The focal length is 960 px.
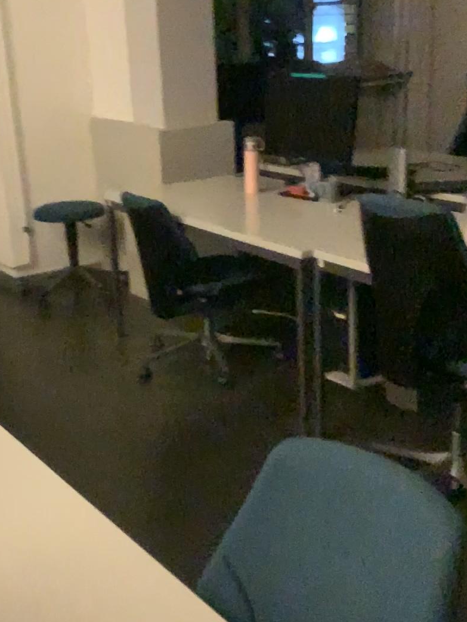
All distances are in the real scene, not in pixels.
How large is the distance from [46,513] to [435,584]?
0.74 m

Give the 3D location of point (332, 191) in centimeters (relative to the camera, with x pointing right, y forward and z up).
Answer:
(45, 443, 55)

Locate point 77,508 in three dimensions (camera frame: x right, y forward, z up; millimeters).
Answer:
(-263, 1585, -332)

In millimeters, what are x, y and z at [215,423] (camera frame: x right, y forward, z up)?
(-68, 3703, -437)

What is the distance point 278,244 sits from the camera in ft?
11.3

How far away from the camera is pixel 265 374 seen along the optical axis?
422 cm

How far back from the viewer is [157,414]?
3.80 m

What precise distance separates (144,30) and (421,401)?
9.12 ft

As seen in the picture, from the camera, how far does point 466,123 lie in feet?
13.4

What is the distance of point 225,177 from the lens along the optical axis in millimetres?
4776

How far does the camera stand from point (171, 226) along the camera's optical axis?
423cm

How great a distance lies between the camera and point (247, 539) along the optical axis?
1367mm

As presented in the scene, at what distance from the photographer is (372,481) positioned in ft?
4.08

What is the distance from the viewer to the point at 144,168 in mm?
4972
